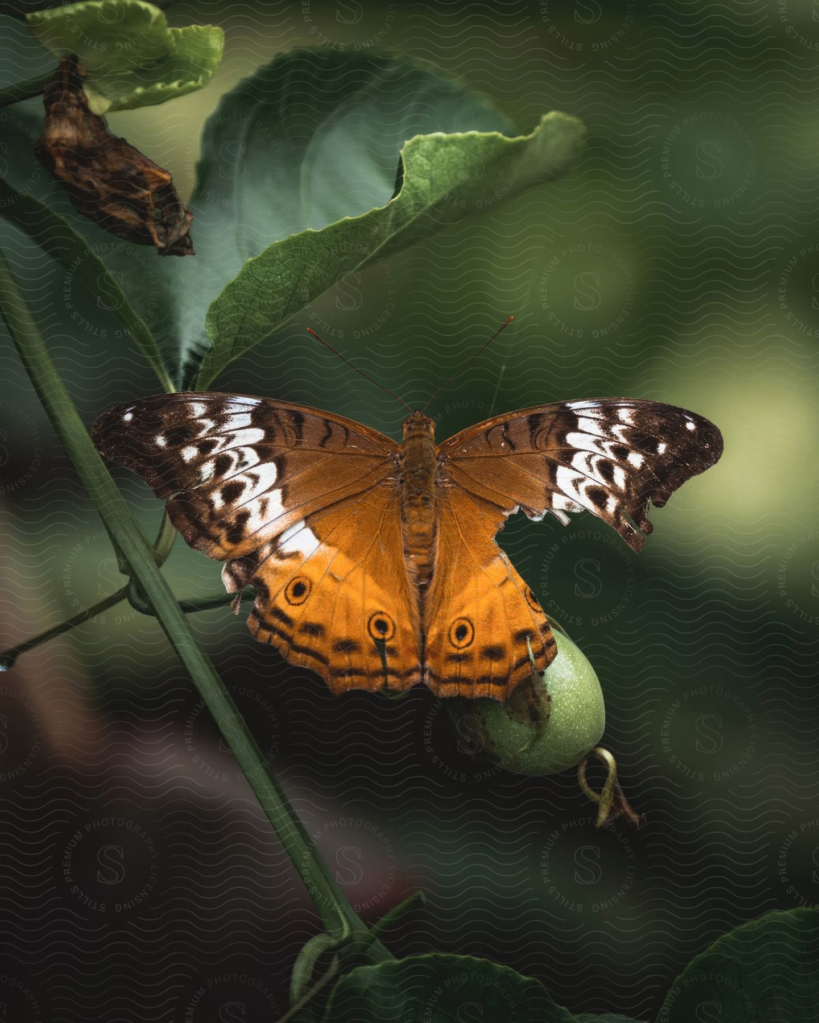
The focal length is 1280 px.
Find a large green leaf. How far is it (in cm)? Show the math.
Pixel: (297, 166)
Endpoints: (137, 307), (423, 61)
Apparent span = sqrt((423 - 137)^2 + (307 - 61)^2) = 377 px
True span ≈ 4.8 cm
Depth = focal length * true span / apparent span = 1280 * 4.8 / 377 = 16.3 cm
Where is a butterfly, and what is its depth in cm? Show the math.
Pixel: (395, 520)
Endpoints: (98, 448), (712, 464)
Apparent span = sqrt((712 - 98)^2 + (464 - 448)^2) = 614 px
True span ≈ 7.3 cm
Depth = focal length * true span / apparent span = 1280 * 7.3 / 614 = 15.2 cm
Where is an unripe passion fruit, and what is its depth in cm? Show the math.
Pixel: (546, 716)
Endpoints: (495, 761), (593, 673)
Apparent span = sqrt((593 - 495)^2 + (761 - 673)^2) = 132 px
True span ≈ 1.5 cm
Depth = focal length * true span / apparent span = 1280 * 1.5 / 132 = 14.5 cm
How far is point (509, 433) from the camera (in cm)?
15.3
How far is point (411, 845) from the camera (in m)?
0.167
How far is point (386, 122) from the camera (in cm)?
16.4
